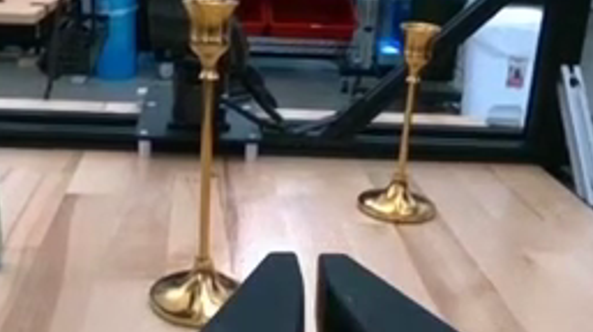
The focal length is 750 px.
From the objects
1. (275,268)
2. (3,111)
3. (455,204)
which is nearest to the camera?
(275,268)

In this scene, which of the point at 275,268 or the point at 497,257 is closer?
the point at 275,268

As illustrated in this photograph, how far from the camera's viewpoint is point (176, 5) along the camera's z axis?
0.670 m

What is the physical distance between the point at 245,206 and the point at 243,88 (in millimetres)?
180

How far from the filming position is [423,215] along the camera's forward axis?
25.42 inches

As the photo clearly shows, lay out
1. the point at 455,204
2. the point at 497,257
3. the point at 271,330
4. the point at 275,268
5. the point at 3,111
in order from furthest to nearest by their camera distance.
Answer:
the point at 3,111, the point at 455,204, the point at 497,257, the point at 275,268, the point at 271,330

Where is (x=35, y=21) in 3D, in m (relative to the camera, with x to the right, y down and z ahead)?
(-0.744, -0.410, 2.075)

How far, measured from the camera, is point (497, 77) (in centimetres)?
334.3

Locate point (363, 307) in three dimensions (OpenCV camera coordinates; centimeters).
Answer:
(0.7, 1.6, 8.6)

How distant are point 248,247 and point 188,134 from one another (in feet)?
0.695

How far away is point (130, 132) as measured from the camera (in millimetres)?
748

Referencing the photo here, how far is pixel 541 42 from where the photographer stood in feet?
2.559

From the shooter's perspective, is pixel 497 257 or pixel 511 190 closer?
pixel 497 257

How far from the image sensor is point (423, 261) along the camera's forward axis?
564 mm

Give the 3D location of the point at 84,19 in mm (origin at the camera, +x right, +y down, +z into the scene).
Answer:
(-869, -597, 2990)

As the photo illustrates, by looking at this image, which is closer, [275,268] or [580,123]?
[275,268]

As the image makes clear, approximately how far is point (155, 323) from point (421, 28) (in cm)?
32.8

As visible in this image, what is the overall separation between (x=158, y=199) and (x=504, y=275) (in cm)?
28.6

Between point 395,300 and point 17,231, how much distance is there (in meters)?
0.520

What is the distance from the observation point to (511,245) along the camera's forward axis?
0.606 meters

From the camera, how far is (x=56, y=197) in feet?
2.028

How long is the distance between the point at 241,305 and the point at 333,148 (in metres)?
0.705

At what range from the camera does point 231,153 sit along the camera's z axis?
763 millimetres
